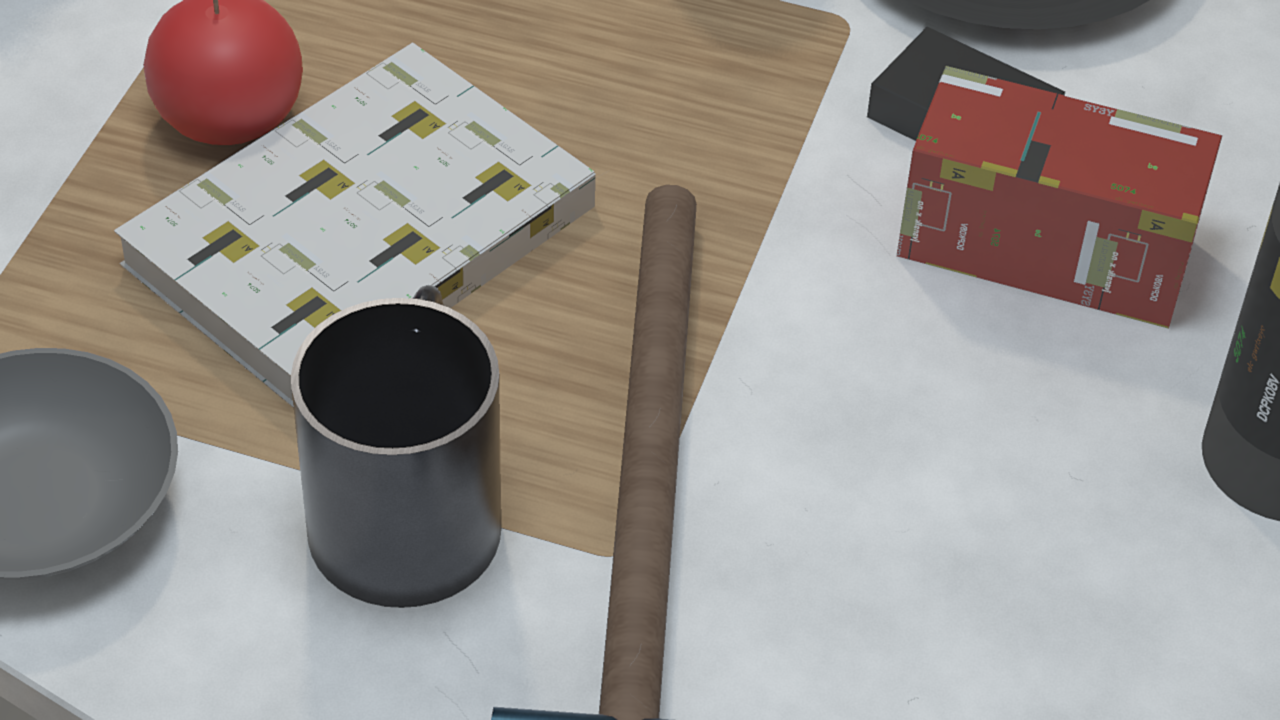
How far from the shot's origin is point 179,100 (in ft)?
4.108

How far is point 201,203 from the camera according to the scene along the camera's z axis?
1236 millimetres

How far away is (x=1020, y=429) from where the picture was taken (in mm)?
1190

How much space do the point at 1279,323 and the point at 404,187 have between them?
1.377 feet

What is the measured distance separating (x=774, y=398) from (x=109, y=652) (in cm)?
32.2

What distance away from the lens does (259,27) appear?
1255mm

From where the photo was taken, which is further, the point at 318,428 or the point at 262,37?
the point at 262,37

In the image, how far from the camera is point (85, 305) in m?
1.222

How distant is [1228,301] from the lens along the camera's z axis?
4.092 ft

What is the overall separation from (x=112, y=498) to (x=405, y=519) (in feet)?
0.508

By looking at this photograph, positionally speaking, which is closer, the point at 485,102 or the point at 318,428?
the point at 318,428

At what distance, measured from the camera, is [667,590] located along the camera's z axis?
110.4cm

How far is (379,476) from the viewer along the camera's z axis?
1045 mm

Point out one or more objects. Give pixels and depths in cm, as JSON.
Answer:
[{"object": "book", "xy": [355, 212], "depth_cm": 123.5}]

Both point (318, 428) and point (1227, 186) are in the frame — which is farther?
point (1227, 186)

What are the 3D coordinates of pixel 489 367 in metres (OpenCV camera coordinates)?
(-0.062, 0.003, 1.075)

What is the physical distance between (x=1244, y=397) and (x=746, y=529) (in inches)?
8.82

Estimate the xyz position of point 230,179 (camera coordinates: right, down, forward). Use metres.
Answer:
(-0.197, -0.087, 1.247)
